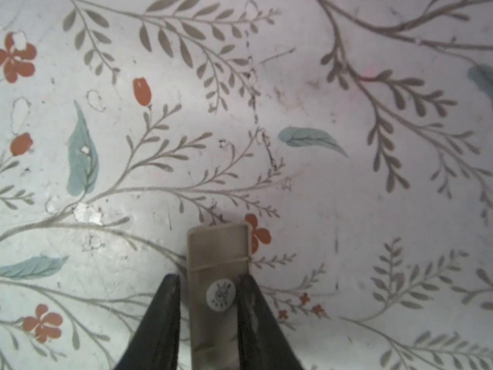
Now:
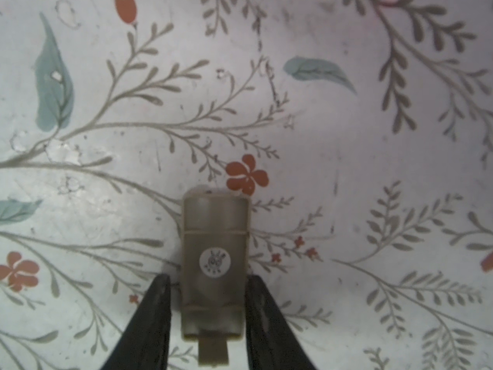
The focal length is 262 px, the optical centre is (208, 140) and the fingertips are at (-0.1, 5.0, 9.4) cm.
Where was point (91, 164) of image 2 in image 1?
[111, 224]
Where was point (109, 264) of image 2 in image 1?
[125, 318]
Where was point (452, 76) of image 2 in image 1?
[439, 138]
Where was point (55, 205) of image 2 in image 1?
[79, 261]
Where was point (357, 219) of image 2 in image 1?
[360, 276]
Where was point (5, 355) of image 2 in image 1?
out of view
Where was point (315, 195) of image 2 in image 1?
[317, 252]
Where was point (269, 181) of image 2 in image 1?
[271, 239]
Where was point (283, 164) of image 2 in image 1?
[284, 222]
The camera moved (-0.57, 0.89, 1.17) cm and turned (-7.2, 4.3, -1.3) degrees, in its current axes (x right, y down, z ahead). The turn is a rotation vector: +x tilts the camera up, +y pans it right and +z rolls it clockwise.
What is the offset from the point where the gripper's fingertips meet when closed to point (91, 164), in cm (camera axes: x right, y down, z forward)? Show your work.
Match in image 1: (111, 224)
Lens distortion: small, but non-square pixels can throw off triangulation
Estimated depth ≈ 8.7 cm
Right of the camera = (x - centre x) * depth / focal length = (91 - 208) * 8.7 / 262 = -3.9 cm
Down from the camera = (y - centre y) * depth / focal length = (164 - 140) * 8.7 / 262 = 0.8 cm
From the fingertips = (right, down, depth) - fingertips = (-3.9, 0.8, 8.7) - (-0.1, 5.0, 9.4) = (-3.8, -4.2, -0.7) cm
Would the fingertips close on that exact spot? no
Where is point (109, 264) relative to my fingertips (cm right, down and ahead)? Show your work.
Match in image 1: (125, 318)
Lens distortion: small, but non-square pixels can throw off triangulation
Estimated depth ≈ 9.5 cm
Right of the camera ≈ -3.6 cm
Down from the camera ≈ 4.2 cm
From the fingertips = (right, down, depth) - fingertips = (-3.6, 4.2, 9.5) - (-0.1, 5.0, 9.4) = (-3.5, -0.8, 0.1) cm
Would the fingertips close on that exact spot? maybe
